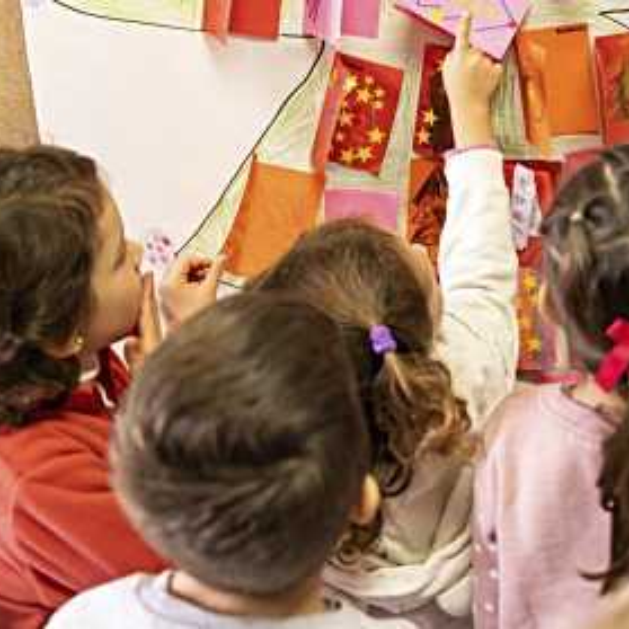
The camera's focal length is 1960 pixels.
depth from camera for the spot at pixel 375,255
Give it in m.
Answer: Roughly 1.78m.
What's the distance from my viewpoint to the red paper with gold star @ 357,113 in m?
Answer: Roughly 2.13m.
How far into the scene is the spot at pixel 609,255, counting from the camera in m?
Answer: Roughly 1.65m.
